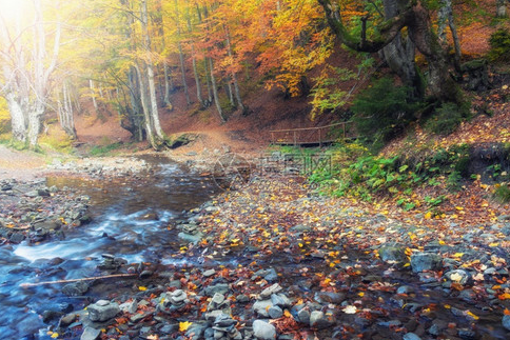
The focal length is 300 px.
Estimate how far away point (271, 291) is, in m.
4.00
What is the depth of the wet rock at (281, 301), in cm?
368.9
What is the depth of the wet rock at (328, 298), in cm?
379.7
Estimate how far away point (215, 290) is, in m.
4.24
